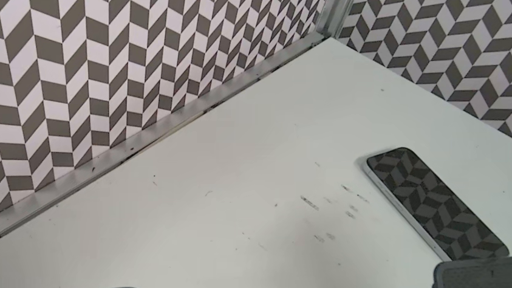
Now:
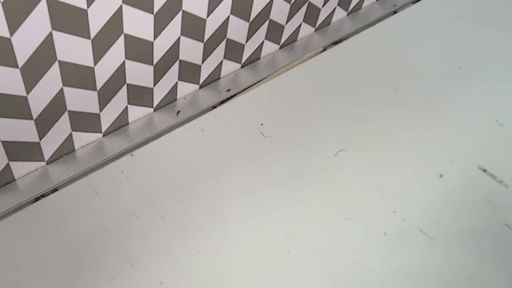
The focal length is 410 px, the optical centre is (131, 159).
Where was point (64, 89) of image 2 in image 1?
[2, 162]
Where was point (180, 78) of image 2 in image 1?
[93, 143]
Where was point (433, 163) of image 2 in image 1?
[270, 196]
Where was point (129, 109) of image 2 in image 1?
[55, 170]
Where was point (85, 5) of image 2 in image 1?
[16, 104]
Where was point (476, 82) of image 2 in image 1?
[304, 134]
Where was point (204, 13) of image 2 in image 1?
[105, 96]
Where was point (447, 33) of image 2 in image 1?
[288, 96]
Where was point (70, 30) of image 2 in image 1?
[6, 121]
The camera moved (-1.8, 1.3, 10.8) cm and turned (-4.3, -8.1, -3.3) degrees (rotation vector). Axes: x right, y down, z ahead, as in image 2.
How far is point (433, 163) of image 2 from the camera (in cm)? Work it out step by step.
Same point in image 1: (270, 196)
Lens distortion: small
Without the rotation = (270, 196) rotated by (4.3, 8.1, 3.3) degrees = (336, 177)
Disparity in x = 336 - 433 = -97 px
Pixels from centre = 336 - 131 = 205 px
Depth = (focal length · move right - pixels from centre · move ahead) / disparity = (410 · (-1.8) - 205 · 10.8) / (-97) = (-738 - 2214) / (-97) = -2952 / (-97) = 30.4 cm
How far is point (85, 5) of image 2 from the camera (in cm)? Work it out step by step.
Same point in image 1: (16, 104)
Lens distortion: small, but non-square pixels can throw off triangulation
Estimated depth ≈ 24.7 cm
